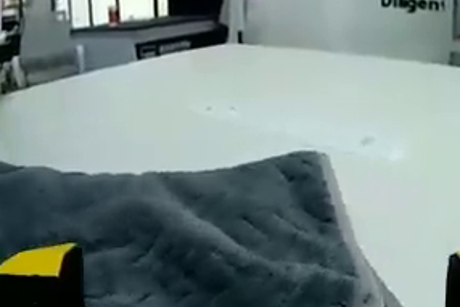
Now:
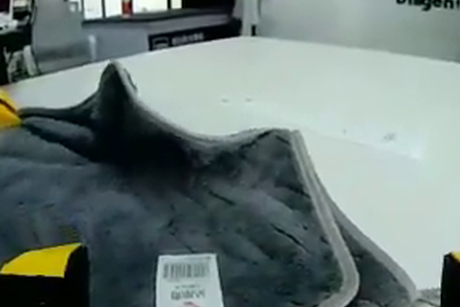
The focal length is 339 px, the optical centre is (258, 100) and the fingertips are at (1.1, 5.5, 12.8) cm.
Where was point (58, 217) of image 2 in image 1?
[59, 226]
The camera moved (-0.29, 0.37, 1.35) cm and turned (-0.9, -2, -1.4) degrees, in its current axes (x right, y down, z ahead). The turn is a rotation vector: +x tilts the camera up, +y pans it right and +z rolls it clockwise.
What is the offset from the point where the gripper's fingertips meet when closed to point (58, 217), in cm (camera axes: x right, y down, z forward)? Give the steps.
Same point in image 1: (59, 226)
Lens distortion: too large to triangulate
Estimated depth ≈ 18.1 cm
Right of the camera ≈ -12.9 cm
Down from the camera ≈ 7.6 cm
From the fingertips = (right, down, depth) - fingertips = (-12.9, 7.6, 18.1) - (1.1, 5.5, 12.8) = (-14.0, 2.1, 5.3) cm
Between the fingers? no
